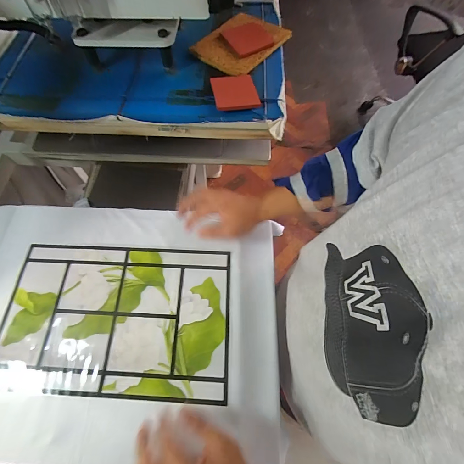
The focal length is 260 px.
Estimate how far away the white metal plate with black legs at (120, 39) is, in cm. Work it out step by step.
Endpoints: (72, 40), (175, 40)
True size: about 18.9 cm
Size in the image = 175 - 72 = 103 px
Depth = focal length * true size / size in the image = 260 * 18.9 / 103 = 47.7 cm
